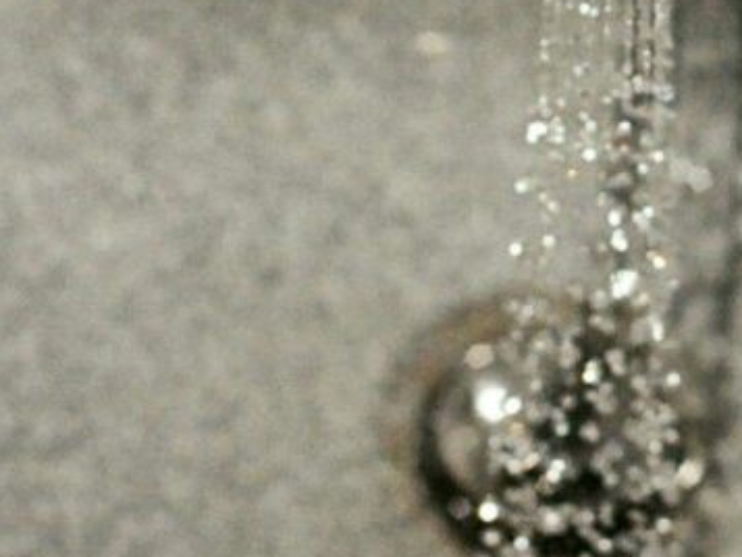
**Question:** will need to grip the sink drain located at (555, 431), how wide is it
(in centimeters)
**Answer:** 4.6 cm

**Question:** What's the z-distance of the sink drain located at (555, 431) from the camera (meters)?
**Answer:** 0.600 m

